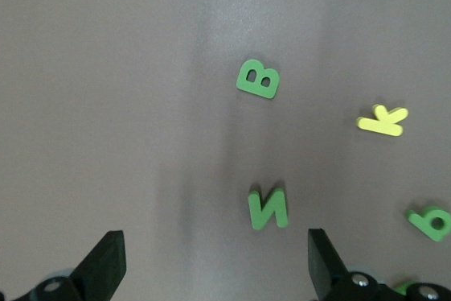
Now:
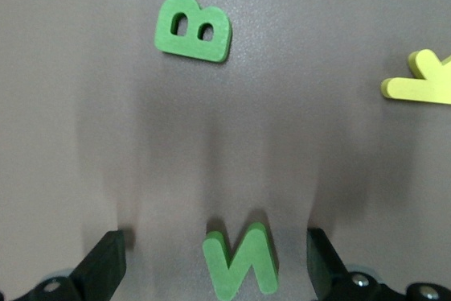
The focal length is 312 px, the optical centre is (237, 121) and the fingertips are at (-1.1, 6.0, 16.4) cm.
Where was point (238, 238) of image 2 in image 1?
[267, 195]
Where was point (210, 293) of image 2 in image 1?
[249, 224]
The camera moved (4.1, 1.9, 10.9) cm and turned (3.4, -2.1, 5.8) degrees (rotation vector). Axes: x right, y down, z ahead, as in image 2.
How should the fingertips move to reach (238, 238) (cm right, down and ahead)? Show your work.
Same point in image 1: (267, 195)
Lens distortion: small
Without the rotation = (267, 195) rotated by (-3.4, 2.1, -5.8) degrees = (288, 211)
Disparity in x = 288 - 238 = 50 px
Pixels from centre = 288 - 237 = 51 px
Depth = (focal length * move right - pixels from centre * move ahead) / disparity = (312 * 4.1 - 51 * 10.9) / 50 = (1279.2 - 555.9) / 50 = 723.3 / 50 = 14.5 cm
Right of the camera = (x - centre x) * depth / focal length = (238 - 237) * 14.5 / 312 = 0.0 cm
Down from the camera = (y - centre y) * depth / focal length = (238 - 121) * 14.5 / 312 = 5.4 cm
Offset = (right, down, depth) - fingertips = (0.0, 5.4, 14.5) - (-1.1, 6.0, 16.4) = (1.1, -0.6, -1.9) cm
If I closed now, would that point be between the fingertips? yes
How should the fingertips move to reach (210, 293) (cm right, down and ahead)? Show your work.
Same point in image 1: (249, 224)
Lens distortion: small
Without the rotation = (249, 224) rotated by (-3.4, 2.1, -5.8) degrees = (272, 243)
Disparity in x = 272 - 210 = 62 px
Pixels from centre = 272 - 237 = 35 px
Depth = (focal length * move right - pixels from centre * move ahead) / disparity = (312 * 4.1 - 35 * 10.9) / 62 = (1279.2 - 381.5) / 62 = 897.7 / 62 = 14.5 cm
Right of the camera = (x - centre x) * depth / focal length = (210 - 237) * 14.5 / 312 = -1.3 cm
Down from the camera = (y - centre y) * depth / focal length = (293 - 121) * 14.5 / 312 = 8.0 cm
Offset = (right, down, depth) - fingertips = (-1.3, 8.0, 14.5) - (-1.1, 6.0, 16.4) = (-0.2, 2.0, -1.9) cm
If I closed now, would that point be between the fingertips? no
